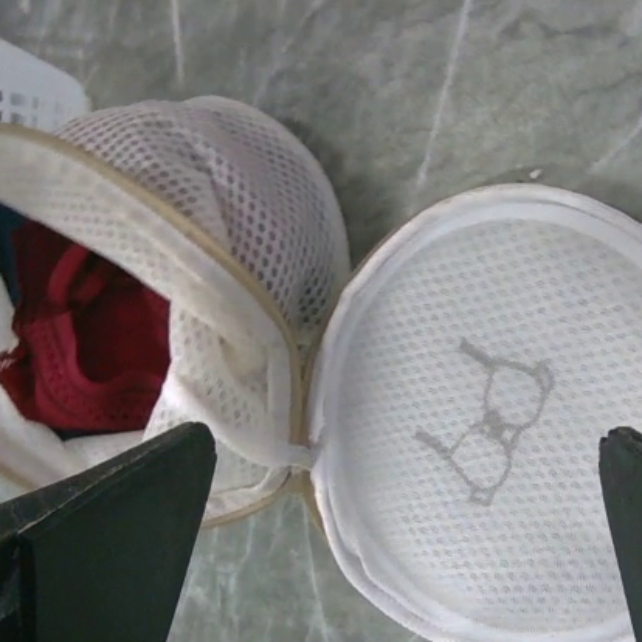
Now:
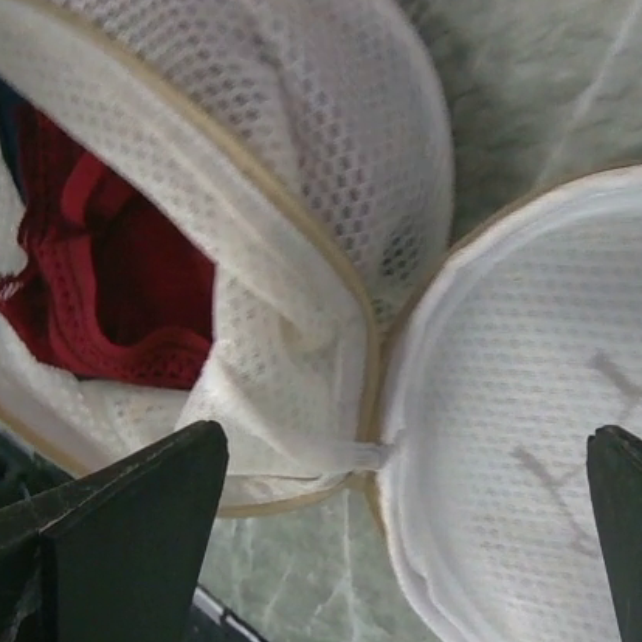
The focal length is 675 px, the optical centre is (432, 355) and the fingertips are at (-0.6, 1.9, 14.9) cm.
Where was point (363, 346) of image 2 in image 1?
[287, 366]
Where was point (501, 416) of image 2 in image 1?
[401, 408]
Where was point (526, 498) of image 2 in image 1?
[429, 470]
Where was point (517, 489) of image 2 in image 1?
[421, 463]
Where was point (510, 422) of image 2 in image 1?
[409, 411]
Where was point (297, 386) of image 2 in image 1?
[238, 393]
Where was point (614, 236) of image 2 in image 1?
[456, 249]
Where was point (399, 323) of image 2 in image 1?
[314, 348]
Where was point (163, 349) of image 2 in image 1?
[129, 393]
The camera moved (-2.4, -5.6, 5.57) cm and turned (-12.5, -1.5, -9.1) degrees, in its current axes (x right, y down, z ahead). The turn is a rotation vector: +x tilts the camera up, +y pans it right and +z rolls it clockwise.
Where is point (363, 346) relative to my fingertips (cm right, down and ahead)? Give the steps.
In image 1: (287, 366)
Lens distortion: small
With the camera's turn undone = (287, 366) rotated by (12.5, 1.5, 9.1) degrees = (314, 195)
Disparity in y = 195 - 346 = -151 px
Pixels from centre = 195 - 355 = -160 px
Depth = (focal length * move down - pixels from centre * move ahead) / disparity = (675 * (-5.6) - (-160) * 5.57) / (-151) = (-3780 - (-891.2)) / (-151) = -2888.8 / (-151) = 19.1 cm
Right of the camera = (x - centre x) * depth / focal length = (363 - 432) * 19.1 / 675 = -2.0 cm
Down from the camera = (y - centre y) * depth / focal length = (346 - 355) * 19.1 / 675 = -0.3 cm
Offset = (right, down, depth) - fingertips = (-2.0, -0.3, 19.1) - (-0.6, 1.9, 14.9) = (-1.4, -2.2, 4.2) cm
Would the fingertips close on that exact spot? no
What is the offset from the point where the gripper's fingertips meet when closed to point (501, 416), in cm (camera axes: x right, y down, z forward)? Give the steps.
In image 1: (401, 408)
Lens distortion: small
With the camera's turn undone = (401, 408) rotated by (12.5, 1.5, 9.1) degrees = (422, 256)
Disparity in y = 256 - 416 = -160 px
Pixels from centre = 256 - 355 = -99 px
Depth = (focal length * move down - pixels from centre * move ahead) / disparity = (675 * (-5.6) - (-99) * 5.57) / (-160) = (-3780 - (-551.43)) / (-160) = -3228.57 / (-160) = 20.2 cm
Right of the camera = (x - centre x) * depth / focal length = (501 - 432) * 20.2 / 675 = 2.1 cm
Down from the camera = (y - centre y) * depth / focal length = (416 - 355) * 20.2 / 675 = 1.8 cm
Offset = (right, down, depth) - fingertips = (2.1, 1.8, 20.2) - (-0.6, 1.9, 14.9) = (2.7, -0.1, 5.3) cm
Would the fingertips close on that exact spot? no
